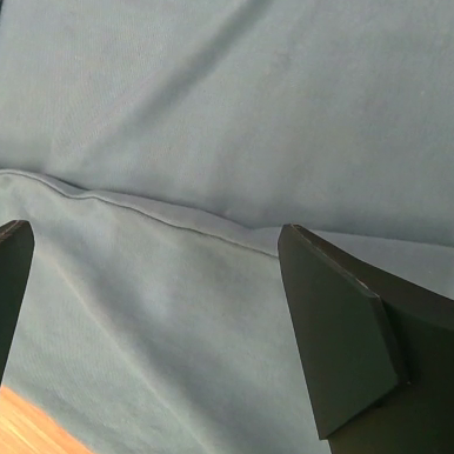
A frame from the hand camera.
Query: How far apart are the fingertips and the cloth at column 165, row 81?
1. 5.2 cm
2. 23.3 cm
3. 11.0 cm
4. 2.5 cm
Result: 3
